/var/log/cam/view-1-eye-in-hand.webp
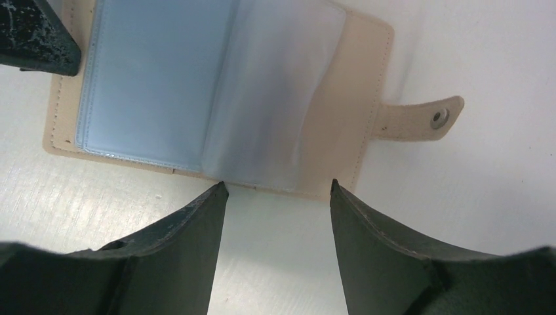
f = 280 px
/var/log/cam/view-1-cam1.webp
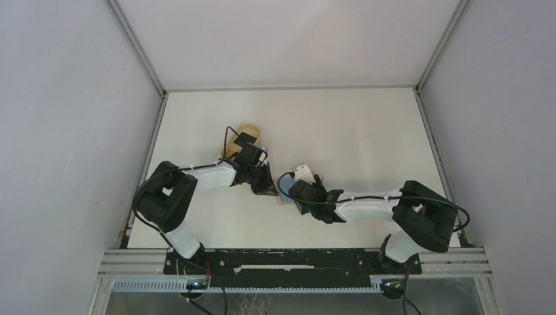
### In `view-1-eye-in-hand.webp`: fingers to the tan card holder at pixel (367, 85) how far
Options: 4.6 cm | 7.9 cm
7.9 cm

